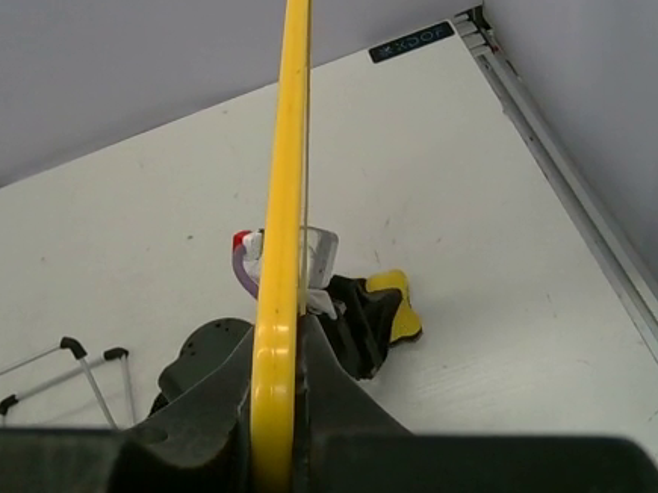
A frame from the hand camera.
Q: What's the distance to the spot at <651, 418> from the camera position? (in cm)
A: 45.6 cm
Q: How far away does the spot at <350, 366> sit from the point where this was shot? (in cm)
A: 46.7 cm
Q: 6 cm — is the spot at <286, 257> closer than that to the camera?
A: No
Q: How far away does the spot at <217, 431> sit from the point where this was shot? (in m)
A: 0.076 m
